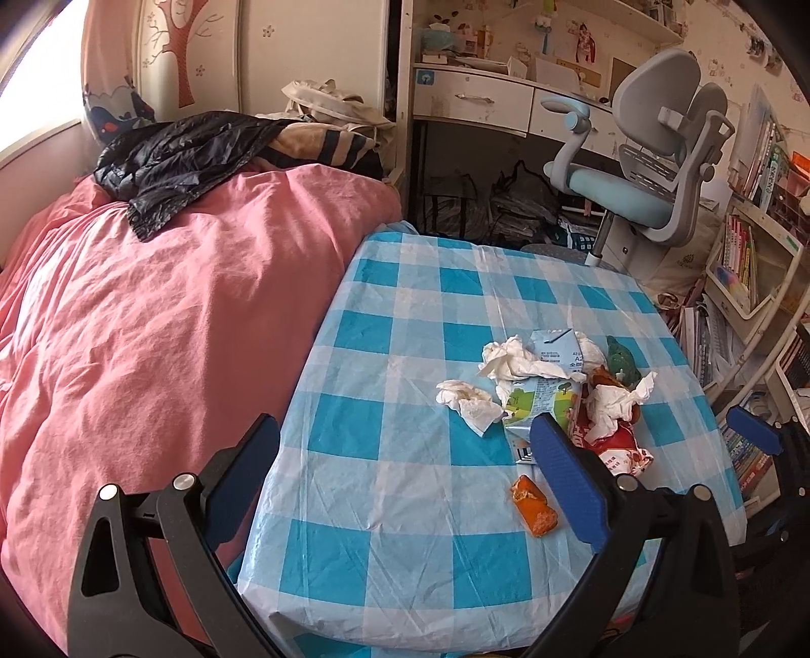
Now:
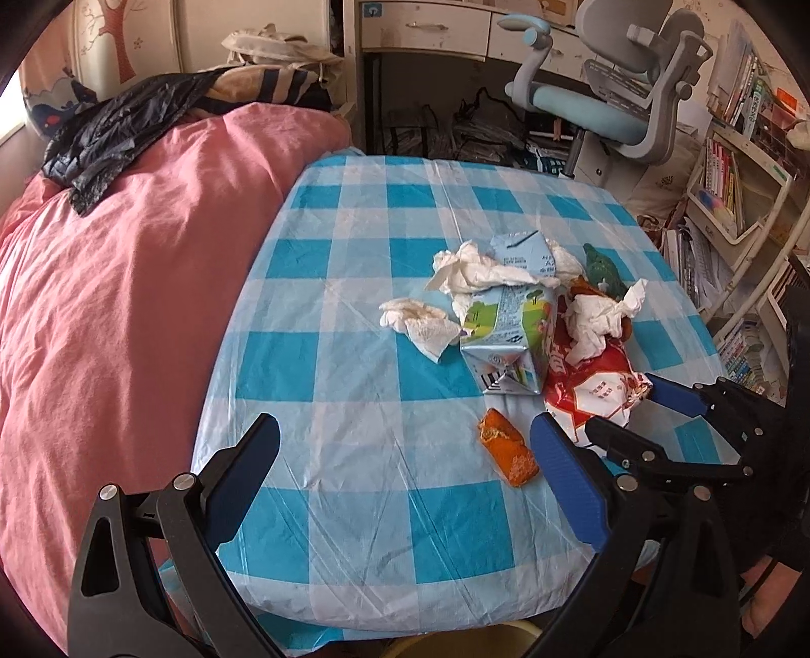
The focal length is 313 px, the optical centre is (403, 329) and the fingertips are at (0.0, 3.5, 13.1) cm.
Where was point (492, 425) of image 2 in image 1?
[523, 488]
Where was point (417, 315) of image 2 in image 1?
[468, 396]
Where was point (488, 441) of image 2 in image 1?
[518, 500]
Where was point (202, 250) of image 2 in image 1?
[273, 309]
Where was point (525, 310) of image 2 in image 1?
[556, 399]
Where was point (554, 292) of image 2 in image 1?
[580, 385]
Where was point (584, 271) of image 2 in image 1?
[606, 360]
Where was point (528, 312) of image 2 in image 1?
[558, 401]
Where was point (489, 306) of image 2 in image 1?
[527, 393]
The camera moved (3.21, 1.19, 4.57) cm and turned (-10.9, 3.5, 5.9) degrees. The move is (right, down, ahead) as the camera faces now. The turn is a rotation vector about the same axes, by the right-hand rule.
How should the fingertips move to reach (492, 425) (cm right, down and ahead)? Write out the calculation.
Same point in image 1: (523, 488)
Lens distortion: too large to triangulate
Estimated depth ≈ 17.0 cm
Right of the camera ≈ 5.2 cm
Down from the camera ≈ 5.6 cm
From the fingertips = (right, down, depth) - fingertips = (5.2, 5.6, 17.0) - (0.0, 3.5, 13.1) = (5.2, 2.1, 3.9) cm
Between the fingers? no
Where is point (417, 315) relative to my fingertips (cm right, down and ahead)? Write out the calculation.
Same point in image 1: (468, 396)
Lens distortion: too large to triangulate
Estimated depth ≈ 21.9 cm
Right of the camera = (x - centre x) × depth / focal length = (417 - 403) × 21.9 / 313 = 1.0 cm
Down from the camera = (y - centre y) × depth / focal length = (315 - 329) × 21.9 / 313 = -1.0 cm
From the fingertips = (right, down, depth) - fingertips = (1.0, -1.0, 21.9) - (0.0, 3.5, 13.1) = (1.0, -4.5, 8.8) cm
Between the fingers? no
